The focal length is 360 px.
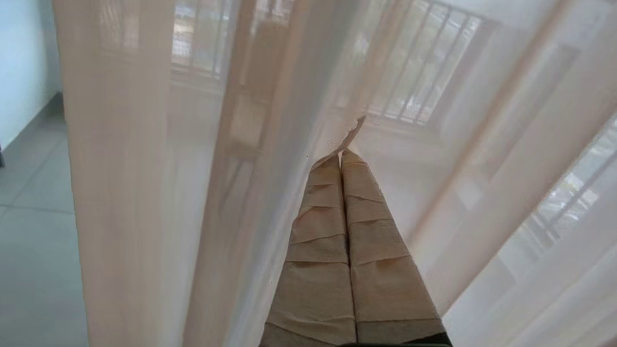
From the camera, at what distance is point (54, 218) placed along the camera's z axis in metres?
1.364

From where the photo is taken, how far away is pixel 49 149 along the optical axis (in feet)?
5.199

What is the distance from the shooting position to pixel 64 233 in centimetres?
133.7

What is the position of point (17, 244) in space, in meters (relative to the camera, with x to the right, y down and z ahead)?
(-1.005, 0.245, 1.256)

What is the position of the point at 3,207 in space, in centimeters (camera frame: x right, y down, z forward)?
(-111.8, 12.5, 133.4)

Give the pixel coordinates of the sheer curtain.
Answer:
(127, 174)

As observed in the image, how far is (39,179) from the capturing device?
1.465 m

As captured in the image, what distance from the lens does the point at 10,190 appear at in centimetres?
139.4

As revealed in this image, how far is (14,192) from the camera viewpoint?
1.392 meters

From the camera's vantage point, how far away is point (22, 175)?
1.453 meters

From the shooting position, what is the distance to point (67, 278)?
1.224 meters
